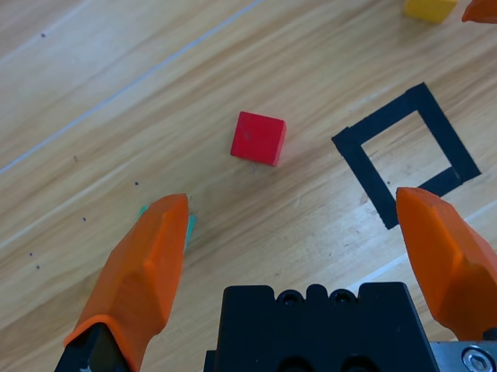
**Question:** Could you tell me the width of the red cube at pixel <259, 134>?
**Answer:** 43 millimetres

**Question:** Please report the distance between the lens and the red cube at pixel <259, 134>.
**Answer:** 305 millimetres

